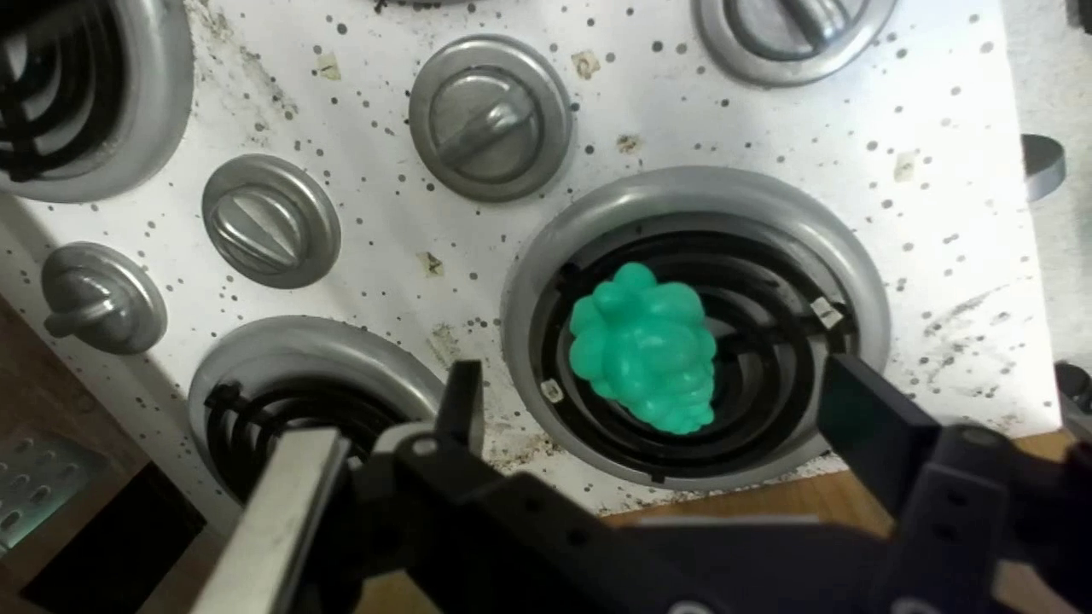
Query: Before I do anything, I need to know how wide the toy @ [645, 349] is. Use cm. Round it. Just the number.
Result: 4
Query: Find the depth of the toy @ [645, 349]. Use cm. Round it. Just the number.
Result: 17
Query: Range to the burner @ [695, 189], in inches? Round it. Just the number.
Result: 8
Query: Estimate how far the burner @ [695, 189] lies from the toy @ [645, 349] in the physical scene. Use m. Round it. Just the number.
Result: 0.06
